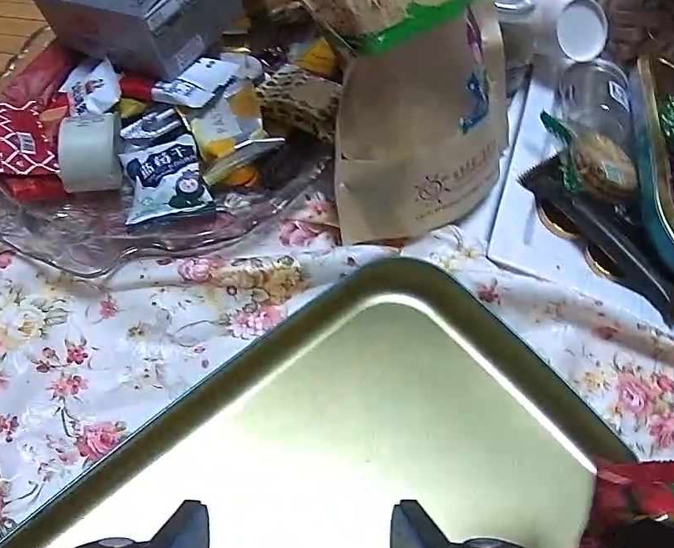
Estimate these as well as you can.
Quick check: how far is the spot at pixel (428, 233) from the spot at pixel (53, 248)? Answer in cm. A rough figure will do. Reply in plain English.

The Euclidean distance from the spot at pixel (428, 233) to the spot at pixel (53, 248) measures 22 cm.

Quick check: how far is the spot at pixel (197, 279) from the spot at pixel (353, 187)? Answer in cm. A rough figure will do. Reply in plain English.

The Euclidean distance from the spot at pixel (197, 279) to the spot at pixel (353, 187) measures 10 cm.

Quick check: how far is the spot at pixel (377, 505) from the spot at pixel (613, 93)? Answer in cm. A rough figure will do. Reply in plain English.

The Euclidean distance from the spot at pixel (377, 505) to the spot at pixel (613, 93) measures 33 cm.

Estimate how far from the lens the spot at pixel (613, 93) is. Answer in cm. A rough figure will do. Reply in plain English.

Along the camera's viewing axis, the spot at pixel (613, 93) is 41 cm out.

